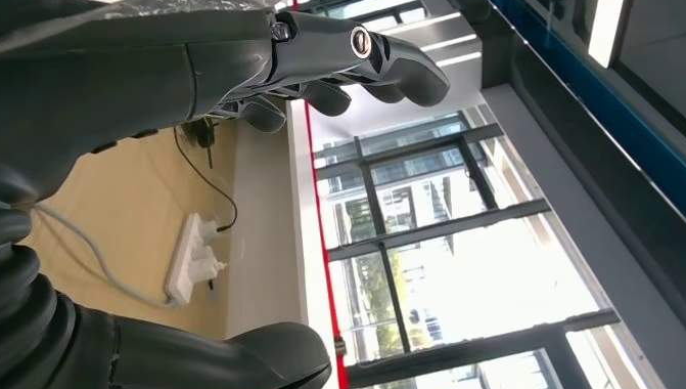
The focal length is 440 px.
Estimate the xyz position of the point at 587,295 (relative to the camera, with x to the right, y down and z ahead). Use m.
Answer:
(1.868, 0.773, 3.382)

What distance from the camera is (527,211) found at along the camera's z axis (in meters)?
3.84

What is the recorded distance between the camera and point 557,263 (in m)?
3.59

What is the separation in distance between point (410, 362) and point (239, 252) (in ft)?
8.77

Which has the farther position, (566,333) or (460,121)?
(460,121)

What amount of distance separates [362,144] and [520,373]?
2.66m

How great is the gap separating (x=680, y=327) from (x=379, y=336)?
201.1 cm

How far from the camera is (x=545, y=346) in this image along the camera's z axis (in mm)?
3159

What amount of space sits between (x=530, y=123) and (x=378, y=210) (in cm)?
154.2

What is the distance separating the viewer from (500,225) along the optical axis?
3.89 m

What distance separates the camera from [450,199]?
4166 millimetres

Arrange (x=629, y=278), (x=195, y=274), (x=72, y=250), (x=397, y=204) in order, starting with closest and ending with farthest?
1. (x=72, y=250)
2. (x=195, y=274)
3. (x=629, y=278)
4. (x=397, y=204)

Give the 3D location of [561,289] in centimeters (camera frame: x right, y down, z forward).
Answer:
(170.9, 74.2, 345.8)

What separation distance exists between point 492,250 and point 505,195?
0.58 meters

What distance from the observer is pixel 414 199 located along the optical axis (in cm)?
426.3

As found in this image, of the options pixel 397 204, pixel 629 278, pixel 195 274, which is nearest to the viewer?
pixel 195 274

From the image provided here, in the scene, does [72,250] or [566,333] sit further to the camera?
[566,333]

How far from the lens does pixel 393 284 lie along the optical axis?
3829mm

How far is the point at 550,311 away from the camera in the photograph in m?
3.39

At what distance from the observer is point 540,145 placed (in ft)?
12.12

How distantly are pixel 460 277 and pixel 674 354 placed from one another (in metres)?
1.51

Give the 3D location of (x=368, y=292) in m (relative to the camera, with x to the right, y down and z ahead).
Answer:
(0.220, 0.858, 3.853)

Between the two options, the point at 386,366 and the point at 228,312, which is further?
the point at 386,366
